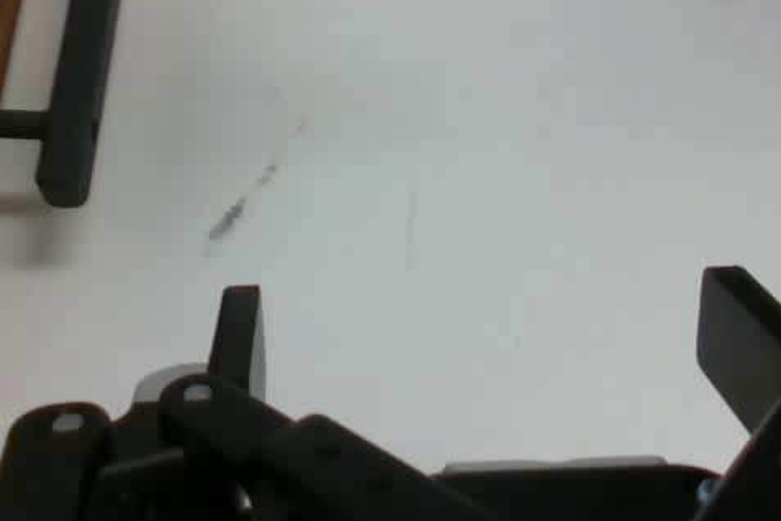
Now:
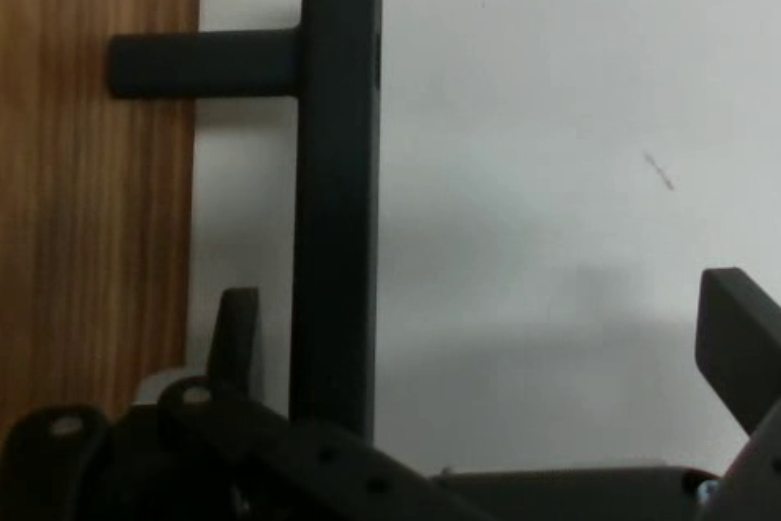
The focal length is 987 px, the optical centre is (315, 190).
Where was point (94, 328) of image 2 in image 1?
out of view
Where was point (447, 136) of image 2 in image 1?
out of view
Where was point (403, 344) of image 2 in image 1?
[144, 62]
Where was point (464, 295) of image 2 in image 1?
[182, 39]
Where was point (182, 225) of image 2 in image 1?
out of view
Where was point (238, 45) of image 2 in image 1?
out of view
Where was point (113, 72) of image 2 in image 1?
out of view
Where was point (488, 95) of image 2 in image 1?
out of view
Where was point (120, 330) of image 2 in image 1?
out of view
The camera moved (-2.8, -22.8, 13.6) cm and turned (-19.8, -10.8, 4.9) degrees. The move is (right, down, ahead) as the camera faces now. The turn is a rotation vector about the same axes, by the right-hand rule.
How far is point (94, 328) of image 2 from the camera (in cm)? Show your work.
Match in image 1: out of view, so can't triangulate
Depth by eye ~ 19.9 cm
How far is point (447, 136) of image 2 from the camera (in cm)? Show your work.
Match in image 1: out of view, so can't triangulate
Depth by eye ~ 24.8 cm
